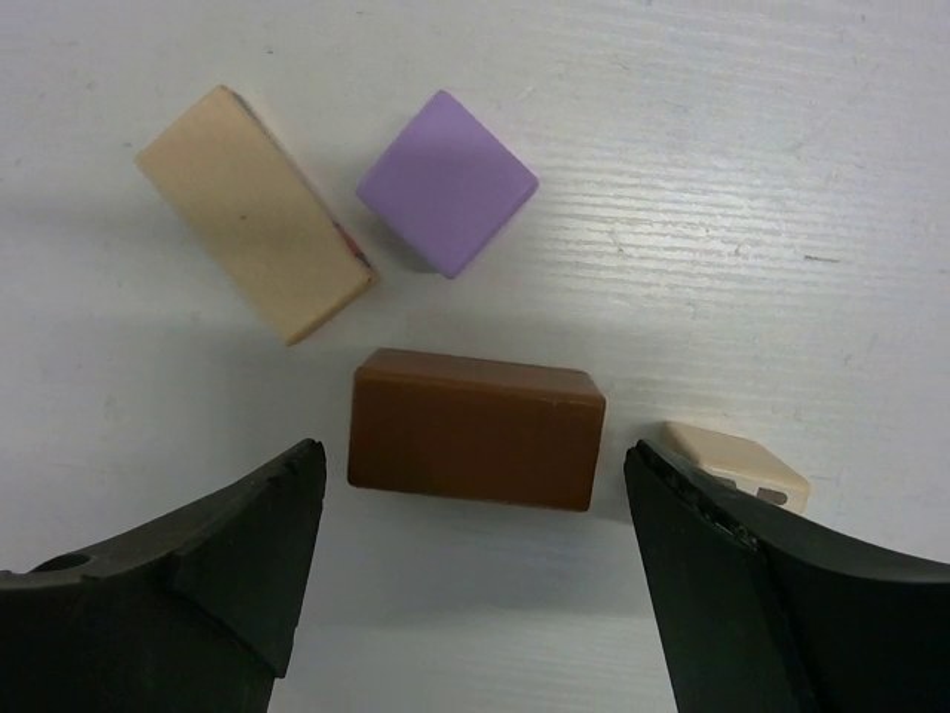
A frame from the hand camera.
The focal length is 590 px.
Someone faces the lens and wants the long light tan block at 254,213. Starting from the purple block at 447,181, which way should they reach, their right or left?
A. right
B. left
Answer:
A. right
If a visual-servo error is the dark brown block at 475,428's pixel position minus the long light tan block at 254,213's, does the x part of that error point right or left?
A. left
B. right
Answer:
B. right
If a sideways scanning beam hits the small pale tan block at 728,459 after the dark brown block at 475,428, is it travelling toward the right or left?
A. left
B. right
Answer:
B. right
If you rotated this photo by 180 degrees, would the dark brown block at 475,428 be the lower of the two, compared with the long light tan block at 254,213?
A. no
B. yes
Answer:
A. no
